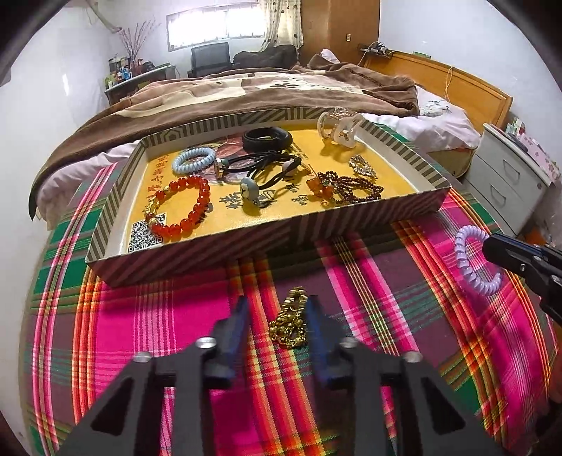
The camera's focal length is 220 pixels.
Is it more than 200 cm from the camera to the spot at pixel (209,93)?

no

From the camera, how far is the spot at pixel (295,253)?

15.5 cm

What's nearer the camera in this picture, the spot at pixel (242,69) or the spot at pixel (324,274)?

the spot at pixel (324,274)

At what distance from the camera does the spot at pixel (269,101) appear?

61.2 cm

